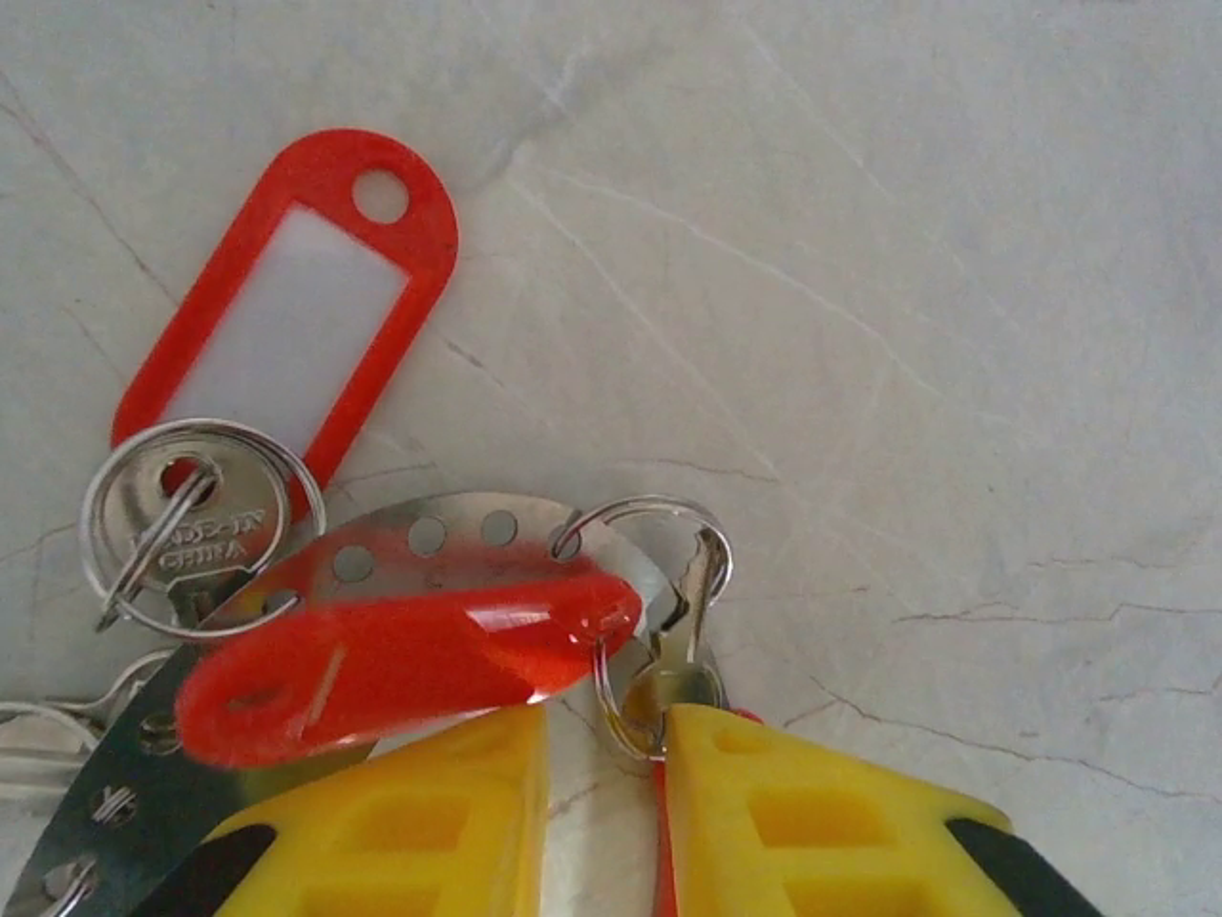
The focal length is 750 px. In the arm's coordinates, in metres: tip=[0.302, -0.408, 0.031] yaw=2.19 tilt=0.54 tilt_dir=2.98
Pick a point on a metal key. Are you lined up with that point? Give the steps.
Metal key: at (684, 642)
Going straight down, the gripper lands at: (585, 723)
Offset right in the image ≈ 0.013 m
Offset up in the image ≈ 0.011 m
Image right, in the arm's axes = (cos(yaw), sin(yaw)) = (cos(2.19), sin(2.19)) = (-0.580, 0.814)
Image up, in the arm's axes = (-sin(yaw), cos(yaw)) = (-0.814, -0.580)
Move = offset right × image right + offset up × image up = 0.013 × (-0.580, 0.814) + 0.011 × (-0.814, -0.580) = (-0.016, 0.004) m
Target = tip + move = (0.302, -0.408) + (-0.016, 0.004) = (0.286, -0.404) m
Distance to move = √((-0.016)² + 0.004²) = 0.016 m
Lined up (within 0.02 m)? 0.016 < 0.02, so yes
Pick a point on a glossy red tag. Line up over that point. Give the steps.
Glossy red tag: at (401, 661)
Going straight down, the gripper lands at: (585, 723)
Offset right in the image ≈ -0.025 m
Offset up in the image ≈ 0.017 m
Image right, in the arm's axes = (cos(yaw), sin(yaw)) = (cos(2.19), sin(2.19)) = (-0.580, 0.814)
Image up, in the arm's axes = (-sin(yaw), cos(yaw)) = (-0.814, -0.580)
Move = offset right × image right + offset up × image up = -0.025 × (-0.580, 0.814) + 0.017 × (-0.814, -0.580) = (0.001, -0.030) m
Target = tip + move = (0.302, -0.408) + (0.001, -0.030) = (0.303, -0.438) m
Distance to move = √(0.001² + (-0.030)²) = 0.030 m
Lined up already (within 0.02 m)? 0.030 ≥ 0.02, so no
